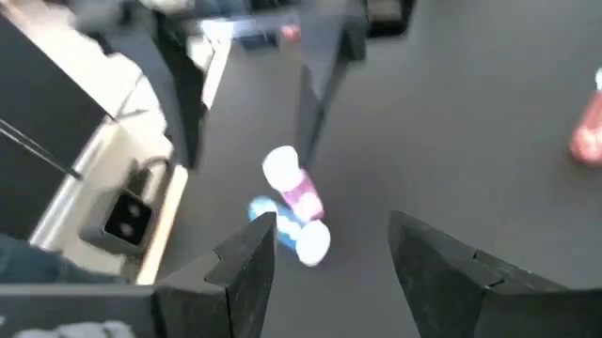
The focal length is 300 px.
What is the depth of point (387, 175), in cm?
23.7
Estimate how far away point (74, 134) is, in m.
1.95
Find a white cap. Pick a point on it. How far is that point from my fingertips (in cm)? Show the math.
Where the fingertips would meet: at (331, 222), depth ~ 10.9 cm
White cap: at (312, 245), depth ~ 20.8 cm
Ahead = object depth - fingertip depth = 20.8 - 10.9 = 9.9 cm
Right of the fingertips ~ -0.3 cm
Down from the fingertips ~ 3.3 cm
Straight-line distance = sqrt(ahead**2 + right**2 + down**2) = sqrt(9.9**2 + (-0.3)**2 + 3.3**2) = 10.4 cm
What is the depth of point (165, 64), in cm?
15.9
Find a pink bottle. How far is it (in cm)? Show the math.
Position in the image: (287, 177)
Edges: (281, 192), (309, 177)
Size in the image = sqrt((309 - 281)**2 + (192 - 177)**2) = 32 px
Real size ~ 2.1 cm
Depth = focal length * real size / size in the image = 300 * 2.1 / 32 = 19.7 cm
